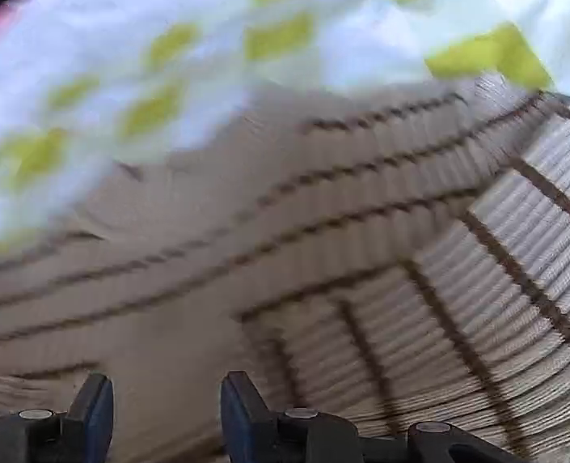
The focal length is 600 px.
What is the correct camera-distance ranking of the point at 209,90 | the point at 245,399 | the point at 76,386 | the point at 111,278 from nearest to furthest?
the point at 245,399 < the point at 76,386 < the point at 111,278 < the point at 209,90

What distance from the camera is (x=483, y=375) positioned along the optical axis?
166 mm

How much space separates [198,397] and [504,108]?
0.556ft

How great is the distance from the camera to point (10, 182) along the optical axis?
17.89 inches

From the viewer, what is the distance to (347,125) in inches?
10.85

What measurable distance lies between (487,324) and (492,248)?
0.027 meters

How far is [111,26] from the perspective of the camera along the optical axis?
67.9 centimetres

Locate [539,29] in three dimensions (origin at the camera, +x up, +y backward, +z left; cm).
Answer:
(10.1, -27.7, -13.4)

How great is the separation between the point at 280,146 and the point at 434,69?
0.094 metres

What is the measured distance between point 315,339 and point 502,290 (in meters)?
0.068

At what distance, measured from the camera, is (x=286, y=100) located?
302mm

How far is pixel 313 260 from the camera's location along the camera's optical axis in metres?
0.236

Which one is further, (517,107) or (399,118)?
(399,118)

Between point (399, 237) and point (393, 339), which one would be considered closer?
point (393, 339)

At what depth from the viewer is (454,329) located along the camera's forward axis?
0.183 metres

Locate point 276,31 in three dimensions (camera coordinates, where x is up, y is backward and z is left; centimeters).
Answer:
(13.7, -40.1, 0.2)

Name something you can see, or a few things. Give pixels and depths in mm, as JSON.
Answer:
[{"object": "sweater", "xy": [448, 267], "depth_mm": 198}]

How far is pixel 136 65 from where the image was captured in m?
0.527
